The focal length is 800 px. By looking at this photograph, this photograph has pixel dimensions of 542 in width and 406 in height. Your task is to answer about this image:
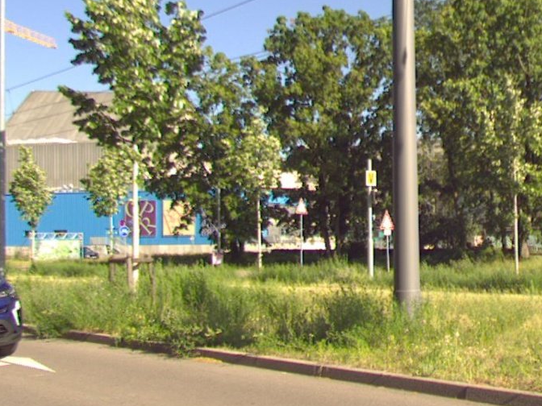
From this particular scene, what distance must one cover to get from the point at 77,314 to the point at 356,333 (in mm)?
4863

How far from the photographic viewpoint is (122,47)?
13.6 metres

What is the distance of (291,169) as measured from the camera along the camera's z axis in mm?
49909

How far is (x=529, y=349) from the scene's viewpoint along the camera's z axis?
8.91 m

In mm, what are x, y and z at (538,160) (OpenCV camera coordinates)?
(13207, -2085, 38344)

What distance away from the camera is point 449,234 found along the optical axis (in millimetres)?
47865

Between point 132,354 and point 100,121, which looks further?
point 100,121

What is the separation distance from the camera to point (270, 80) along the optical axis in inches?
1917

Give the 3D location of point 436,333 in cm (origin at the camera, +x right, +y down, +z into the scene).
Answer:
(200, 154, 954)

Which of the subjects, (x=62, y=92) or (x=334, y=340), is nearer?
(x=334, y=340)

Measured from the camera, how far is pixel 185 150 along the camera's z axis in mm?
54595

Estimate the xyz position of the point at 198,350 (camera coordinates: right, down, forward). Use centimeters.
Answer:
(-84, 174, 1013)

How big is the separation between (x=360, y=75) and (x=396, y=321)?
40.3m

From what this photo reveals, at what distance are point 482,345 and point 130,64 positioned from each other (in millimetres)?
7516

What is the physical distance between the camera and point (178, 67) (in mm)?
14232

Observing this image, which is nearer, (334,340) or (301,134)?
(334,340)

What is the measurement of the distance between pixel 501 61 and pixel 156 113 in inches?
1353

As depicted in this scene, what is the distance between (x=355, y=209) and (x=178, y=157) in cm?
1333

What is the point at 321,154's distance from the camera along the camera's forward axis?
1937 inches

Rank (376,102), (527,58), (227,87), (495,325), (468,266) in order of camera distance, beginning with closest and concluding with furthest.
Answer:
(495,325), (468,266), (527,58), (376,102), (227,87)

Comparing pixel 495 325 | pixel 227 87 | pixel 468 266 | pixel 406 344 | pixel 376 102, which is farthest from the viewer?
pixel 227 87

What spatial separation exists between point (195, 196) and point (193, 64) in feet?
123

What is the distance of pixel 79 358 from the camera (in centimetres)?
1062
